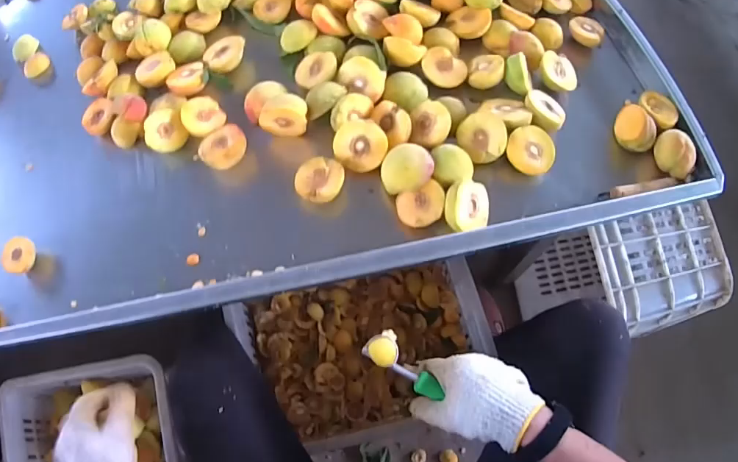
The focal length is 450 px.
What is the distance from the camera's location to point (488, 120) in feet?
1.747

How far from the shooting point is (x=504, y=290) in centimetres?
91.5

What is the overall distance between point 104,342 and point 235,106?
588mm

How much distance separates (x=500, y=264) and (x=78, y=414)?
0.788 m

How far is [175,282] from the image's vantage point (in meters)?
0.505

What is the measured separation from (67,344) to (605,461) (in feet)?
3.317

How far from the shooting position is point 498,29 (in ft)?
2.036

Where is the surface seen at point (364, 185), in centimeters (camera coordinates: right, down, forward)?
(-0.5, -5.8, 57.0)

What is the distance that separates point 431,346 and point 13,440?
2.427 ft

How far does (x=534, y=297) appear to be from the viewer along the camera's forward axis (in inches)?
35.45

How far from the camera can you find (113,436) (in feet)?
1.101

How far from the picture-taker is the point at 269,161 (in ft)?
1.954

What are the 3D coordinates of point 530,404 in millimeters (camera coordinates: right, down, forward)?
(155, 154, 378)

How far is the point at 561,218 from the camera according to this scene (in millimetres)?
476

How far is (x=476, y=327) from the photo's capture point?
62.6 centimetres

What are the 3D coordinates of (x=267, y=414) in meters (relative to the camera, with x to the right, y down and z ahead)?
(-0.106, 0.199, 0.453)
